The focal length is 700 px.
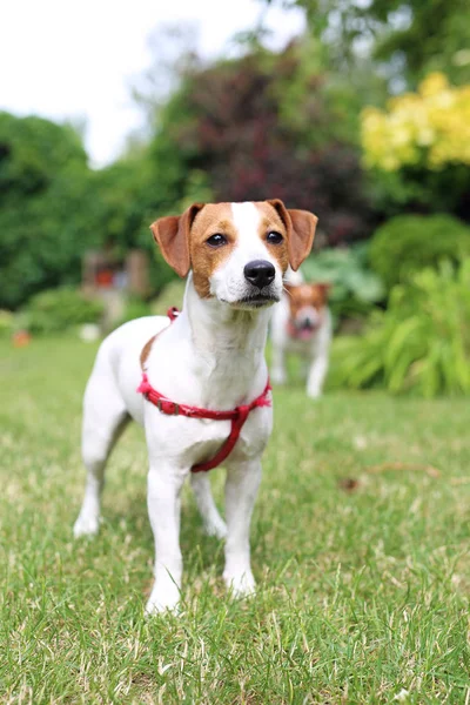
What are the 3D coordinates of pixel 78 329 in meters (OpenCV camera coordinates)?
(-3.59, -0.52, 16.00)

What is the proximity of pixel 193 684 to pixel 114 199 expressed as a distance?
16.3 meters

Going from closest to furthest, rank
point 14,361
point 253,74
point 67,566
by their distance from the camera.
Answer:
point 67,566 → point 14,361 → point 253,74

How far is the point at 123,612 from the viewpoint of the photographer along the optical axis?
212 cm

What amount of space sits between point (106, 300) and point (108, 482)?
14.0 meters

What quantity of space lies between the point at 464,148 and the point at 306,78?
597 cm

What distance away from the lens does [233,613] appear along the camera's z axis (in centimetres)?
213

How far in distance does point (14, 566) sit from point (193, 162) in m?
13.9

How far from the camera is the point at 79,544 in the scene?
2.75m

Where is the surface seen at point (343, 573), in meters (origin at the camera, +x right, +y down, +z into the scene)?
(0.39, 0.80, 2.52)

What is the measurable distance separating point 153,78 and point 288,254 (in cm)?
2758

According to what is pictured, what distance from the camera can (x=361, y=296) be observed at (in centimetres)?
1167

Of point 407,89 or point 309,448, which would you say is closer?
point 309,448

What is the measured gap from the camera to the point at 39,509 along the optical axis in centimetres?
316

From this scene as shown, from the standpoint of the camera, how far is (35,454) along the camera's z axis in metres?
4.22

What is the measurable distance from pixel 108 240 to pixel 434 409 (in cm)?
1375

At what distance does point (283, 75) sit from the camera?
1422 centimetres

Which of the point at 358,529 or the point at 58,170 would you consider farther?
the point at 58,170

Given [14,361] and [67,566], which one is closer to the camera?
[67,566]

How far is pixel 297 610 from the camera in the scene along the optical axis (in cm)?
204

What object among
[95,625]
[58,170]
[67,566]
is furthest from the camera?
[58,170]

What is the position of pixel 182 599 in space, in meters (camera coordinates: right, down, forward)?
(-0.16, 0.77, 2.17)

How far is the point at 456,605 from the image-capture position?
217cm
